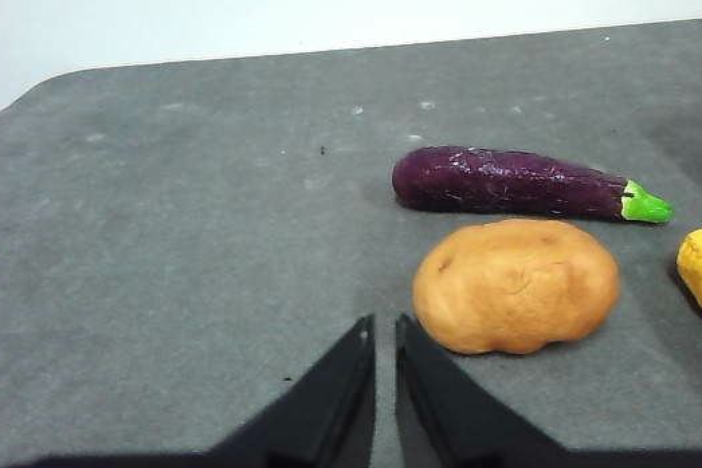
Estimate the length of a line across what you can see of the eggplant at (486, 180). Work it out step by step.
Real span ≈ 15.4 cm
Edges: (392, 176), (641, 188)
Span in pixels = √((641 - 392)² + (188 - 176)²) = 249 px
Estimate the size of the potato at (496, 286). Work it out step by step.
Real span ≈ 9.2 cm
Edges: (414, 286), (618, 286)
Span in pixels = 618 - 414 = 204 px
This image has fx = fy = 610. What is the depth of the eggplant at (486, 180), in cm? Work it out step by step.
Distance = focal length × real span / span in pixels = 610 × 15.4 / 249 = 37.7 cm
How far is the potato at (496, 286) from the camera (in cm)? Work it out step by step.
Distance = focal length × real span / span in pixels = 610 × 9.2 / 204 = 27.5 cm
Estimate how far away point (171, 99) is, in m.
0.64
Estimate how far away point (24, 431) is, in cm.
27.5
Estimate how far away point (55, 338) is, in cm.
32.8
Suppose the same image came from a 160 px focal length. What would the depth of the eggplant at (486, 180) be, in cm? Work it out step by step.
Distance = focal length × real span / span in pixels = 160 × 15.4 / 249 = 9.9 cm
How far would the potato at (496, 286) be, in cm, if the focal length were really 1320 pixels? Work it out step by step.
Distance = focal length × real span / span in pixels = 1320 × 9.2 / 204 = 59.5 cm
